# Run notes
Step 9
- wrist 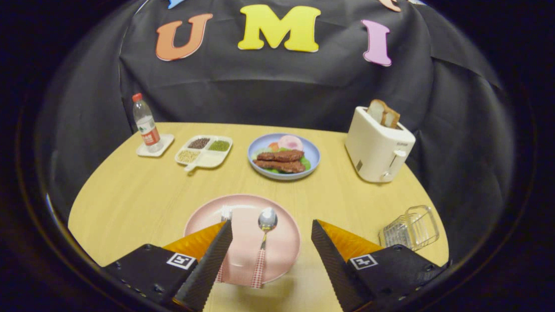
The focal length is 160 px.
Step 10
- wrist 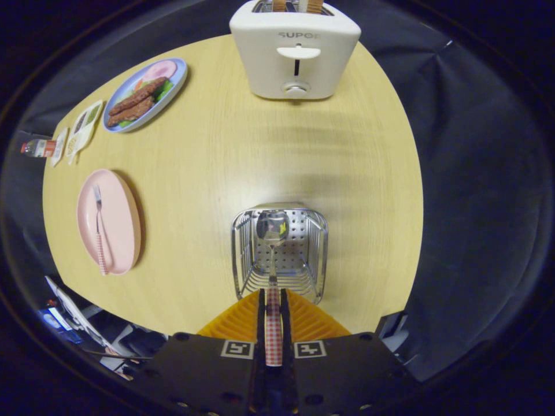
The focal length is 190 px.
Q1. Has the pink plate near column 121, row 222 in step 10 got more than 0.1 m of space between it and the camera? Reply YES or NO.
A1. YES

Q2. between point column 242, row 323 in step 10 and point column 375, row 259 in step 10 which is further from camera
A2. point column 375, row 259 in step 10

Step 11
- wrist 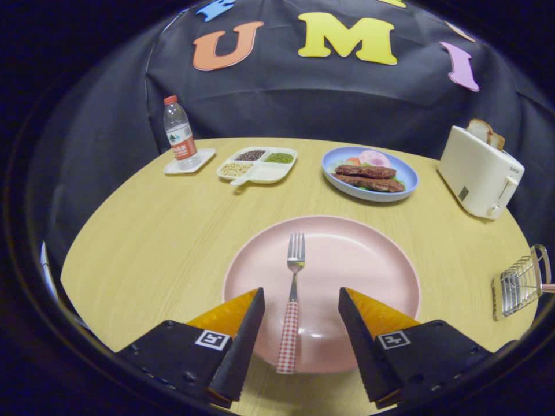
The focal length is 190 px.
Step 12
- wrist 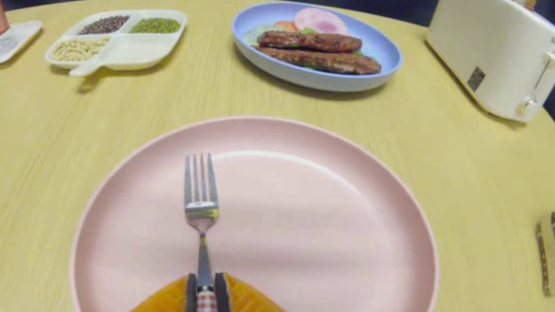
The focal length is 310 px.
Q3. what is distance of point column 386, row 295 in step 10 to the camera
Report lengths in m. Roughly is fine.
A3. around 0.25 m

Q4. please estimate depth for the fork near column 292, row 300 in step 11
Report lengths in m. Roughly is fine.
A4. around 0.16 m

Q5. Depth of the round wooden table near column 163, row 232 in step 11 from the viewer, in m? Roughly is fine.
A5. around 0.27 m

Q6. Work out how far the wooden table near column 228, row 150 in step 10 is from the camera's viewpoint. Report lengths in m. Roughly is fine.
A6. around 0.25 m

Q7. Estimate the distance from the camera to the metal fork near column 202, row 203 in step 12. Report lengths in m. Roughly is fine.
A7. around 0.18 m

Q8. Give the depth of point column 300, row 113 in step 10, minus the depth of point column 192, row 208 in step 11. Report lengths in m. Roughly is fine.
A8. -0.07 m

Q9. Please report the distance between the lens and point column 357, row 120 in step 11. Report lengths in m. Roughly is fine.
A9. around 0.56 m

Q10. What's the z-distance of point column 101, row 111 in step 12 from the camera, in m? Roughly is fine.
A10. around 0.23 m

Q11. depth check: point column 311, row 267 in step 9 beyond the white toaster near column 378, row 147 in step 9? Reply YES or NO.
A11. NO

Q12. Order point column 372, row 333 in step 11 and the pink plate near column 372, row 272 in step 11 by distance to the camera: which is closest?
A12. point column 372, row 333 in step 11

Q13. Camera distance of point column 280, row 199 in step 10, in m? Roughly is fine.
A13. around 0.25 m

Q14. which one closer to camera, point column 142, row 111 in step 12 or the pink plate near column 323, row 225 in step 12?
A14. the pink plate near column 323, row 225 in step 12

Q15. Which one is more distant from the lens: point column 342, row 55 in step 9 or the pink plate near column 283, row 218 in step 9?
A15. point column 342, row 55 in step 9

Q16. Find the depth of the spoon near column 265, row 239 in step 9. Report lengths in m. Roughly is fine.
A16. around 0.25 m

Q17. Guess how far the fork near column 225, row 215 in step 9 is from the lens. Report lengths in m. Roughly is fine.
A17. around 0.28 m

